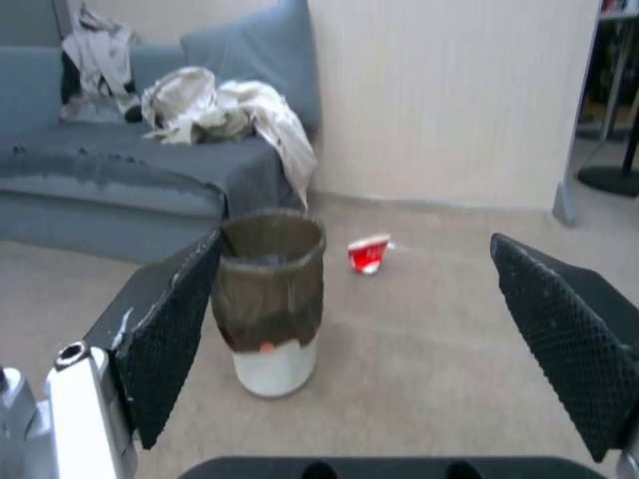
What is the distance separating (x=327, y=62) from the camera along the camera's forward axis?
1488 millimetres

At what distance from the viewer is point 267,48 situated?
1394 millimetres

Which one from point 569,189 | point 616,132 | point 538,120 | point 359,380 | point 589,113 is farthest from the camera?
point 589,113

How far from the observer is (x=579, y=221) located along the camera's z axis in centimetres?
135.9

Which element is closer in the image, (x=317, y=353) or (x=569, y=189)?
(x=317, y=353)

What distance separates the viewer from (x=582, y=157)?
212.3 cm

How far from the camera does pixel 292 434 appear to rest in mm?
620

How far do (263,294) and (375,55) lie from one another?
44.95 inches

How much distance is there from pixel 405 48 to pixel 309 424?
123.2cm

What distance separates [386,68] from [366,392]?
111.9 cm

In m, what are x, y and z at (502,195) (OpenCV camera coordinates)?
(0.828, -0.163, 1.466)

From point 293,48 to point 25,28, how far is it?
1418mm

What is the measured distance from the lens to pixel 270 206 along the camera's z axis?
118.7 cm

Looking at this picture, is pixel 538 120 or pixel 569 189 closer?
pixel 538 120

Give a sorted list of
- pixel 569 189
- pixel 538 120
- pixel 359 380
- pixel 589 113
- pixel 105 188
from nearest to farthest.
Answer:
pixel 359 380
pixel 105 188
pixel 538 120
pixel 569 189
pixel 589 113

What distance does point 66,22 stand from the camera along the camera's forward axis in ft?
5.901

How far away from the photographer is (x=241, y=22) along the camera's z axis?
4.636 ft

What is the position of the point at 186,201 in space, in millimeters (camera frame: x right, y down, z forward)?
(-397, -95, 979)

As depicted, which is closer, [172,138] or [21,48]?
[172,138]

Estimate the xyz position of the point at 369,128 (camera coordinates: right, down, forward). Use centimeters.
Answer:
(23.4, -40.4, 152.8)

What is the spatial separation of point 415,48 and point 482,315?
0.916m

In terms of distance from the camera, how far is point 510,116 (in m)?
1.370

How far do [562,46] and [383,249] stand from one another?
956 mm
